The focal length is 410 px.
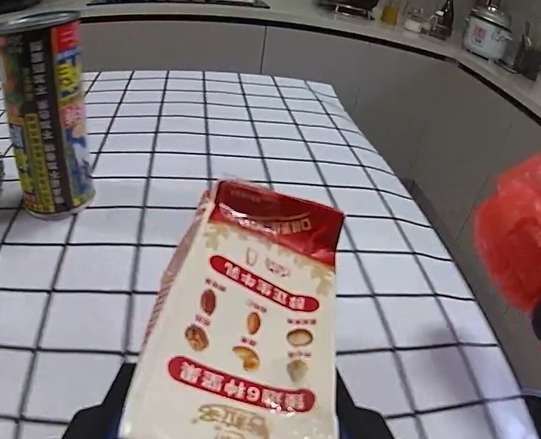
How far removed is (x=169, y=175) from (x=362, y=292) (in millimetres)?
152

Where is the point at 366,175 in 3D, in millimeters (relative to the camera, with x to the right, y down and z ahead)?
(78, -36, 324)

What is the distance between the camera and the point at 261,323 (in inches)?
4.27

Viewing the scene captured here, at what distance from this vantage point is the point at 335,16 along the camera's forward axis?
1516 millimetres

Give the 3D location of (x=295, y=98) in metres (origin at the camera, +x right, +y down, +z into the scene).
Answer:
(0.029, -0.135, 0.438)

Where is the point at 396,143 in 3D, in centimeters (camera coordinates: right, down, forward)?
(57.6, -35.5, 177.8)

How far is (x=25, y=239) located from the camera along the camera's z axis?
0.204 meters

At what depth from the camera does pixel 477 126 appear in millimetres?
1397

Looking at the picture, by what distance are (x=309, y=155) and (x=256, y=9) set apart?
4.105 ft

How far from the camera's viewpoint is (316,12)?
1.486m

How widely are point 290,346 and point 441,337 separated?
130 mm

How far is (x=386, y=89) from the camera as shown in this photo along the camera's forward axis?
63.87 inches

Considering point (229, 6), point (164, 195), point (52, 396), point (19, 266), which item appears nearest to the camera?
point (52, 396)

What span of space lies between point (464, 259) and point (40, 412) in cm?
162.2

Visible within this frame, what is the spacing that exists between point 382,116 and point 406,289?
161.6 cm

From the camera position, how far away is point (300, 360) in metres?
0.102

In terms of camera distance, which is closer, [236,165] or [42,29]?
[42,29]

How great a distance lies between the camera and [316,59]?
5.037 feet

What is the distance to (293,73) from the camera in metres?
1.552

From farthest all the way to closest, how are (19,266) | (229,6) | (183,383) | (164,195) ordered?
1. (229,6)
2. (164,195)
3. (19,266)
4. (183,383)

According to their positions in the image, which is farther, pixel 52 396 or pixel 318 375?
pixel 52 396

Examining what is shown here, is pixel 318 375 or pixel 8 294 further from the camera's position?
pixel 8 294

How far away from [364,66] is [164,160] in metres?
1.478
